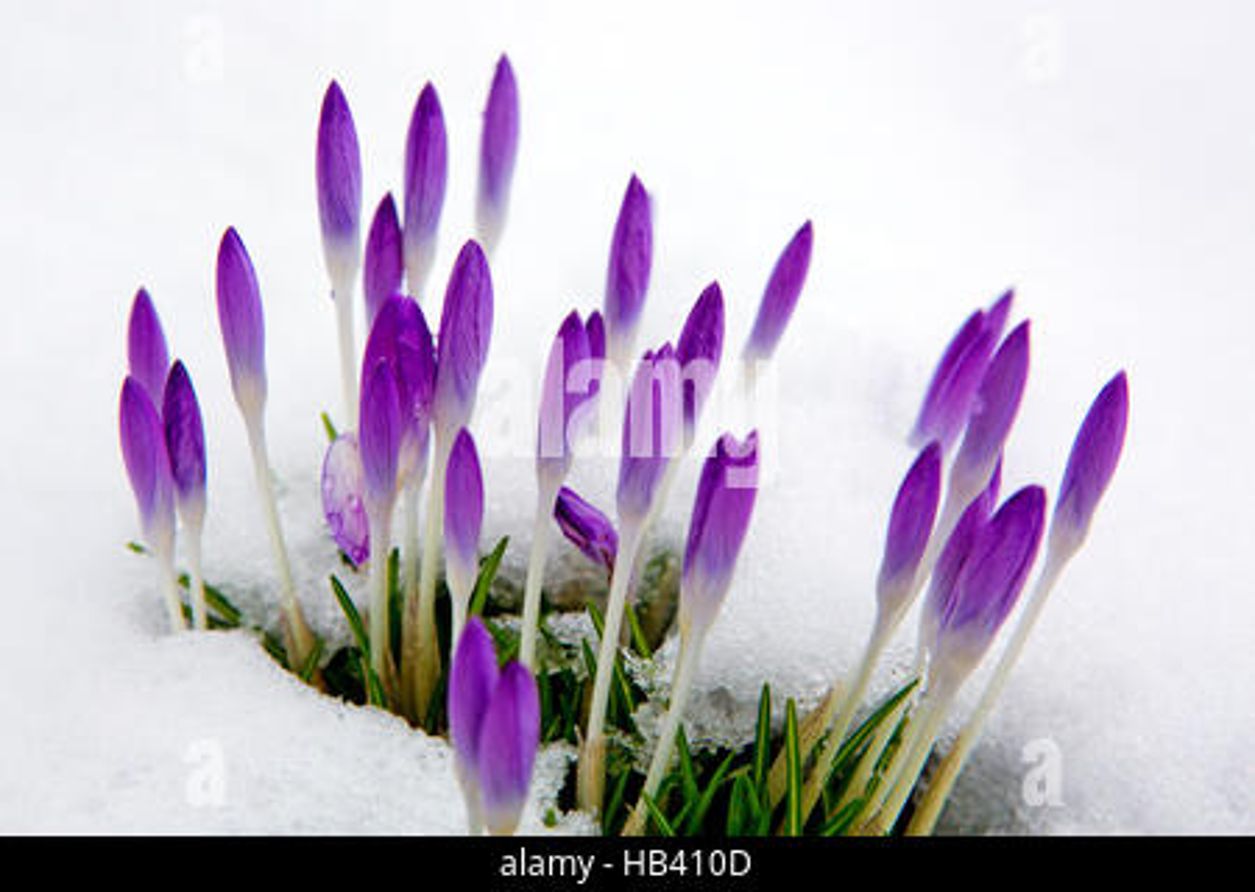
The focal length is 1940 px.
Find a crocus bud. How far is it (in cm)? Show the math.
Location: (425, 188)
Edges: (419, 299), (430, 85)
Size in pixels = sqrt((430 - 419)^2 + (299 - 85)^2) = 214 px
True size ≈ 4.9 cm
Distance = focal length * true size / size in pixels = 1940 * 4.9 / 214 = 44.4 cm
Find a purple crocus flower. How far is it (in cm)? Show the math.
Location: (492, 731)
Edges: (475, 617), (503, 834)
Size in pixels = sqrt((503 - 475)^2 + (834 - 617)^2) = 219 px
True size ≈ 4.0 cm
Distance = focal length * true size / size in pixels = 1940 * 4.0 / 219 = 35.4 cm
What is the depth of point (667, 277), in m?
0.600
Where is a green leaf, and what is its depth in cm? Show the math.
Location: (793, 773)
Edges: (790, 698), (793, 834)
Size in pixels = sqrt((793 - 790)^2 + (834 - 698)^2) = 136 px
True size ≈ 2.9 cm
Distance = focal length * true size / size in pixels = 1940 * 2.9 / 136 = 41.4 cm
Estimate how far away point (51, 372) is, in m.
0.529
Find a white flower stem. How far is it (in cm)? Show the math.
Location: (428, 586)
Edges: (419, 720), (439, 430)
Size in pixels = sqrt((439 - 419)^2 + (720 - 430)^2) = 291 px
True size ≈ 6.7 cm
Distance = focal length * true size / size in pixels = 1940 * 6.7 / 291 = 44.7 cm
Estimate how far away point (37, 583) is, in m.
0.457
